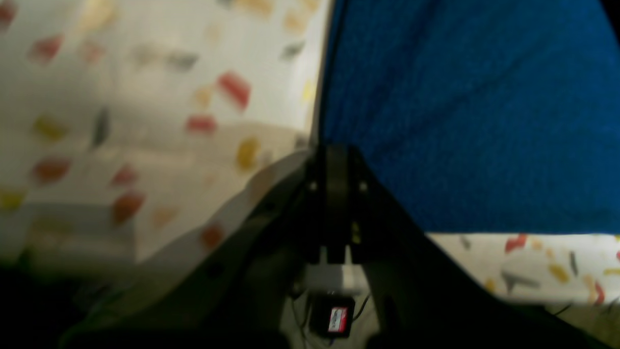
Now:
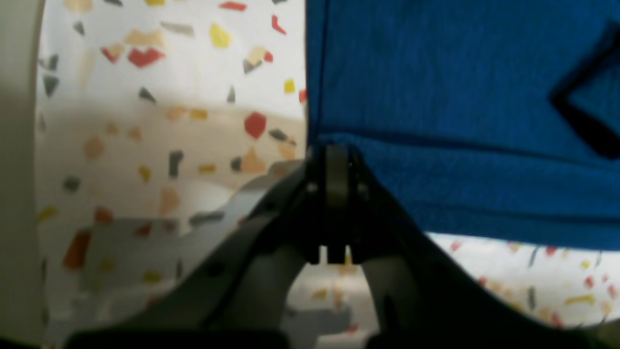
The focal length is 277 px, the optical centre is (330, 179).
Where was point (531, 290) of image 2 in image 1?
[572, 254]
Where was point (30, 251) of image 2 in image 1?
out of view
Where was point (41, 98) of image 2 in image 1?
out of view
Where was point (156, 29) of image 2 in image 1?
out of view
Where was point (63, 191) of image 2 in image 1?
out of view
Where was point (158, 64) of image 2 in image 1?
out of view
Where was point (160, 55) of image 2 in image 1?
out of view
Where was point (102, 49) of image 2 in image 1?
out of view
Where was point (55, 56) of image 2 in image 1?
out of view
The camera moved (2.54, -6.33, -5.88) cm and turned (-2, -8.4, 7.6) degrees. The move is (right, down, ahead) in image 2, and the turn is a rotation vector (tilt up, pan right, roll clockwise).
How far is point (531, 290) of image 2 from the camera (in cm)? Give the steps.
Same point in image 1: (572, 254)
Lens distortion: small
Corrected for the turn = (572, 254) rotated by (2, 8.4, -7.6) degrees = (661, 214)
Shift in x = 661 − 531 = 130 px
Pixels from centre = 661 − 330 = 331 px
Depth = (focal length × move right − pixels from centre × move ahead) / shift = (277 × 2.54 − 331 × (-5.88)) / 130 = (703.58 − (-1946.28)) / 130 = 2649.86 / 130 = 20.4 cm
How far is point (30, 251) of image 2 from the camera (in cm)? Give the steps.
Same point in image 1: out of view, so can't triangulate
Estimated depth ≈ 14.8 cm
